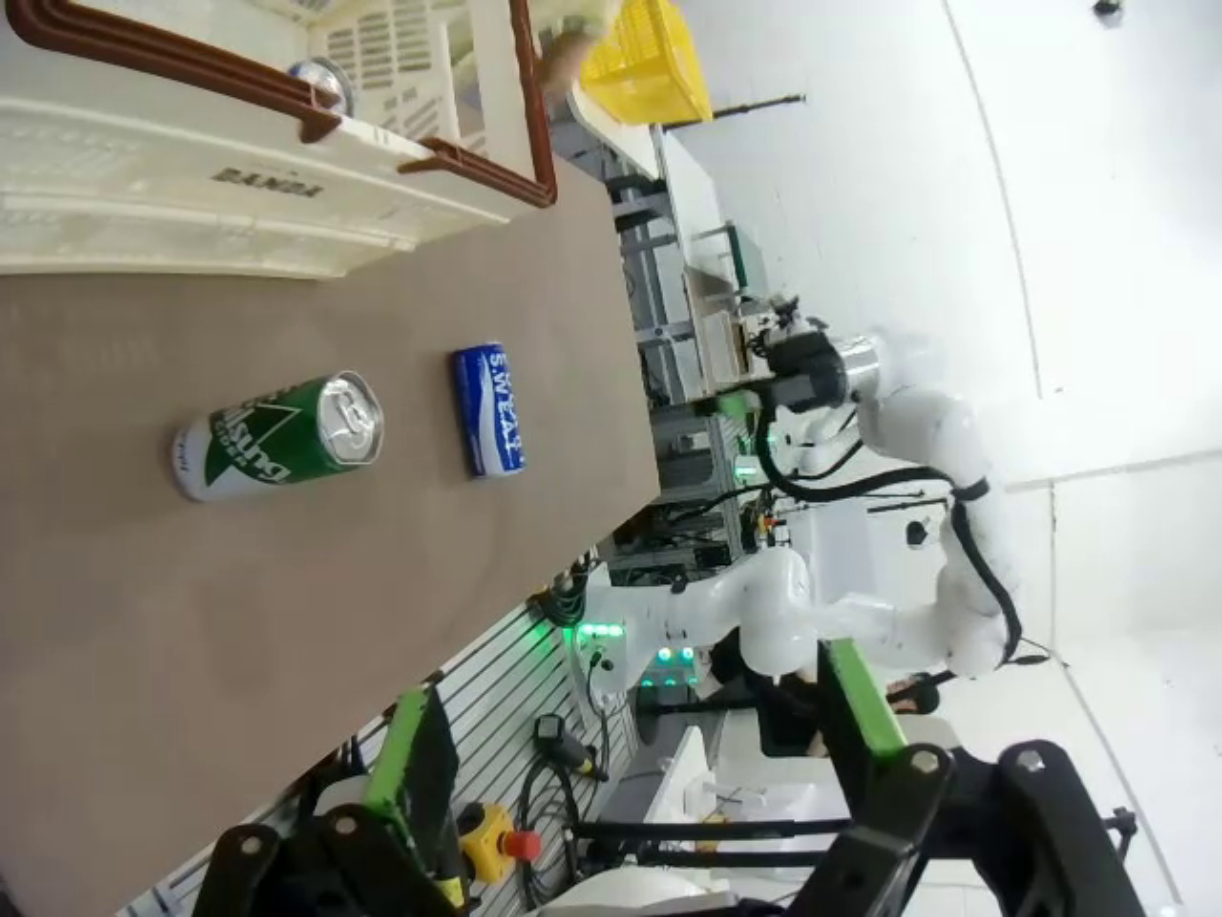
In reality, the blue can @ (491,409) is 0.054 metres wide.
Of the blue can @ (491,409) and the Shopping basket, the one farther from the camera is the blue can.
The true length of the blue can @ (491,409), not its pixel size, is 0.129 metres.
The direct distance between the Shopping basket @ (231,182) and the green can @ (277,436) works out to 0.130 metres.
